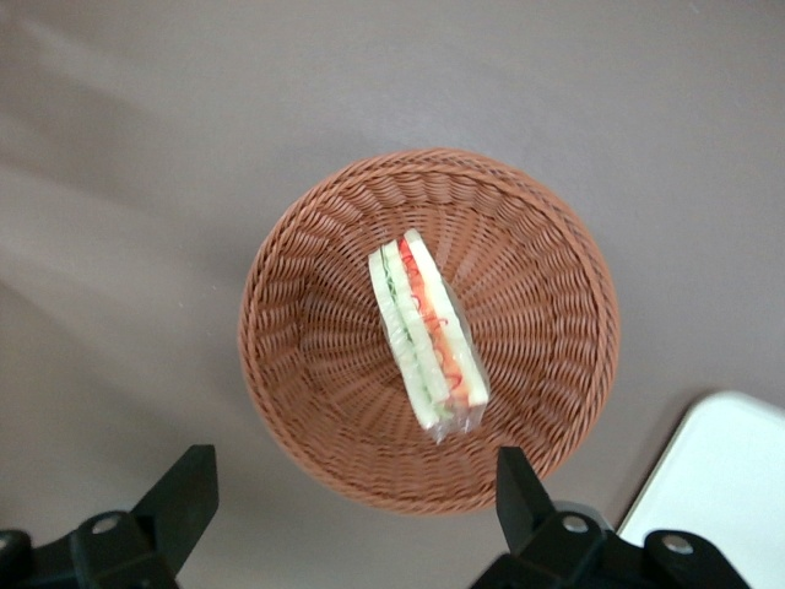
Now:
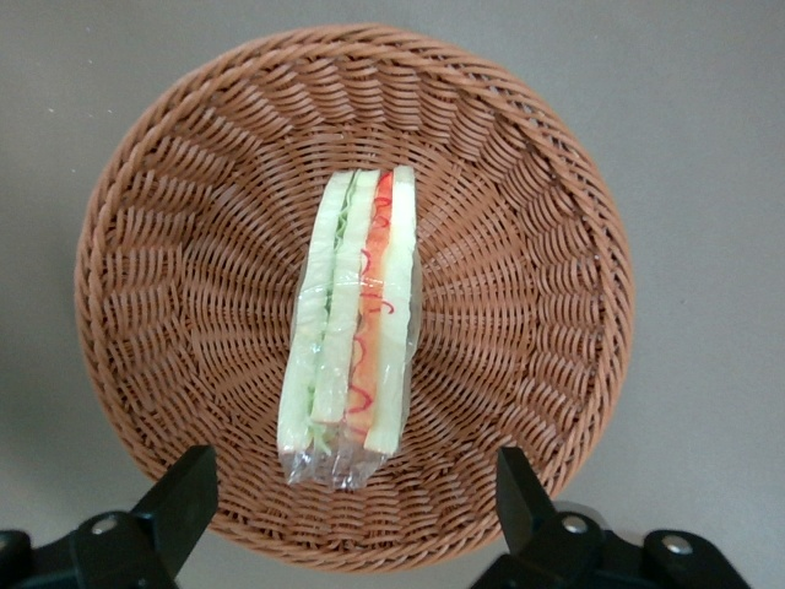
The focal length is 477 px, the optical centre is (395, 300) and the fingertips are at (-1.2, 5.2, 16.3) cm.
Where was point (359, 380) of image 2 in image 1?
[448, 370]
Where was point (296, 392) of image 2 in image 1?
[416, 393]
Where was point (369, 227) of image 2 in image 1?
[408, 279]
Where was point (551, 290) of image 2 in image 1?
[559, 292]
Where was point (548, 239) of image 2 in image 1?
[550, 259]
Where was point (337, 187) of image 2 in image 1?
[376, 263]
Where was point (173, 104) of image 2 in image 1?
[276, 238]
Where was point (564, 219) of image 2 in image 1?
[558, 247]
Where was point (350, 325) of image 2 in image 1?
[427, 342]
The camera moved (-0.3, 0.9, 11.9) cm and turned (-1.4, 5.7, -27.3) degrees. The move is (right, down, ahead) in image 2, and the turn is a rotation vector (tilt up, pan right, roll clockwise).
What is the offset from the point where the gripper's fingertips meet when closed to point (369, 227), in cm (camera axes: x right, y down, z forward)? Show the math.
In image 1: (408, 279)
Lens distortion: small
Corrected for the turn = (408, 279) rotated by (1.4, -5.7, 27.3) degrees = (373, 265)
Disparity in y = 265 - 227 = 38 px
Pixels from centre = 265 - 300 = -35 px
Depth = (focal length * move down - pixels from centre * move ahead) / disparity = (477 * 0.9 - (-35) * 11.9) / 38 = (429.3 - (-416.5)) / 38 = 845.8 / 38 = 22.3 cm
Right of the camera = (x - centre x) * depth / focal length = (369 - 395) * 22.3 / 477 = -1.2 cm
Down from the camera = (y - centre y) * depth / focal length = (227 - 300) * 22.3 / 477 = -3.4 cm
Offset = (right, down, depth) - fingertips = (-1.2, -3.4, 22.3) - (-1.2, 5.2, 16.3) = (0.0, -8.6, 6.0) cm
If I closed now, would that point be between the fingertips? no
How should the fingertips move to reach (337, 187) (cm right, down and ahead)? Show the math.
In image 1: (376, 263)
Lens distortion: small
Corrected for the turn = (376, 263) rotated by (1.4, -5.7, 27.3) degrees = (352, 236)
Disparity in y = 236 - 187 = 49 px
Pixels from centre = 236 - 300 = -64 px
Depth = (focal length * move down - pixels from centre * move ahead) / disparity = (477 * 0.9 - (-64) * 11.9) / 49 = (429.3 - (-761.6)) / 49 = 1190.9 / 49 = 24.3 cm
Right of the camera = (x - centre x) * depth / focal length = (337 - 395) * 24.3 / 477 = -3.0 cm
Down from the camera = (y - centre y) * depth / focal length = (187 - 300) * 24.3 / 477 = -5.8 cm
Offset = (right, down, depth) - fingertips = (-3.0, -5.8, 24.3) - (-1.2, 5.2, 16.3) = (-1.8, -11.0, 8.0) cm
If I closed now, would that point be between the fingertips? no
